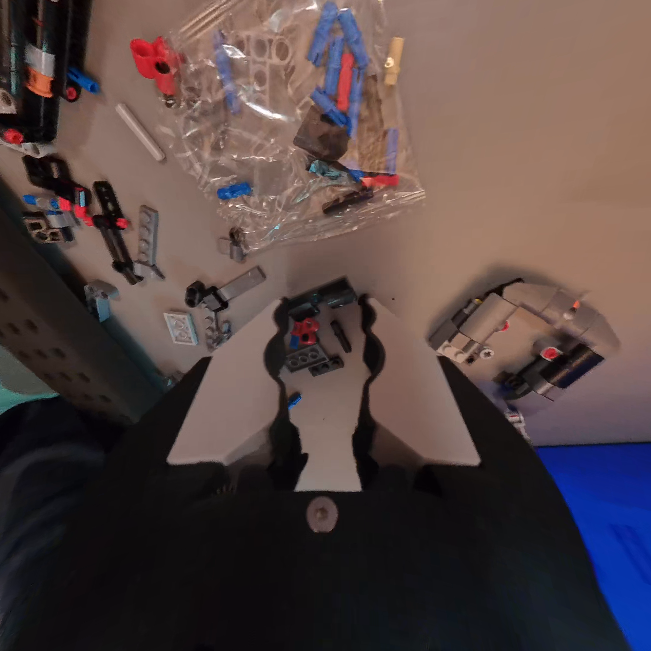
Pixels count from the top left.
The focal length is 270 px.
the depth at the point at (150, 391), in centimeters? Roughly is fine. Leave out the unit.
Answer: 21
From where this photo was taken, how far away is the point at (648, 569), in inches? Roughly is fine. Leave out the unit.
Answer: 5
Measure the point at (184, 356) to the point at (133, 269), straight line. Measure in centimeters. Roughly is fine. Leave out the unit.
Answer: 7
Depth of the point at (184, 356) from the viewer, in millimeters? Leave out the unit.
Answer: 201
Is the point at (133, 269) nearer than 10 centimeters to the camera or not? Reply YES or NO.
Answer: NO
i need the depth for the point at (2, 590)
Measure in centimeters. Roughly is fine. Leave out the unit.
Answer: 16
